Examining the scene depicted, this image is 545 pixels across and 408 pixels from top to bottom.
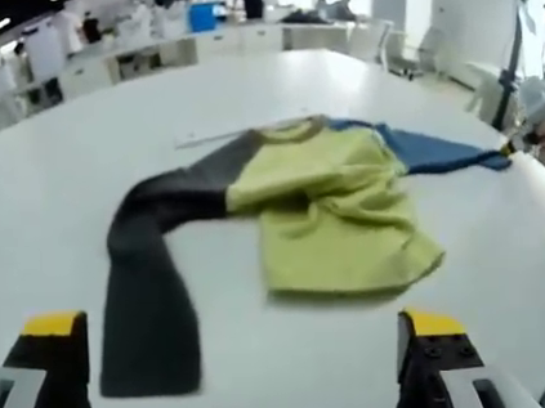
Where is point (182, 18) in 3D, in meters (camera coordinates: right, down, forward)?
(-0.706, -1.555, 1.815)

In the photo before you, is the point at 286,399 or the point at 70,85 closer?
the point at 286,399

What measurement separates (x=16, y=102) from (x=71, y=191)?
9.004 feet

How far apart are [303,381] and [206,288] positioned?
0.118 meters

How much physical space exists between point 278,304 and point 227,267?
62 millimetres

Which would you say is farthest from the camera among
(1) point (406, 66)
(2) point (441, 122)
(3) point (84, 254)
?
(1) point (406, 66)

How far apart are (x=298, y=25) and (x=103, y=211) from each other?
8.453ft

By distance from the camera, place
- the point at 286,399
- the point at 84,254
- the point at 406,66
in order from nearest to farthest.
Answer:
1. the point at 286,399
2. the point at 84,254
3. the point at 406,66

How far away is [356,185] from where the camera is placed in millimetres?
290

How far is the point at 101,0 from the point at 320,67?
6409 millimetres

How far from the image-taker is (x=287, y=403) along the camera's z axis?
0.160 metres

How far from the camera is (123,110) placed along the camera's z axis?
0.573 meters

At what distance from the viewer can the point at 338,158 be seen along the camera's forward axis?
37.4cm

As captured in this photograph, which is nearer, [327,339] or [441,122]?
[327,339]

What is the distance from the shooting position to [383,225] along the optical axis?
277mm

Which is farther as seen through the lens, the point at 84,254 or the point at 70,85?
the point at 70,85

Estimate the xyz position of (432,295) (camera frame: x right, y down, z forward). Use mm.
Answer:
(157, 87, 222)

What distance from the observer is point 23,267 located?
22.8 cm

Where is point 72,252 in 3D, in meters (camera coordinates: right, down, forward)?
(-0.229, 0.059, 0.253)

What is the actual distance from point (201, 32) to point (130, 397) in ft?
7.670

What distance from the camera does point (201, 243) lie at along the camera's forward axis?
0.273m

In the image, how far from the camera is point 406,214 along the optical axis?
28.8 centimetres

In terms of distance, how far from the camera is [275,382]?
0.173m
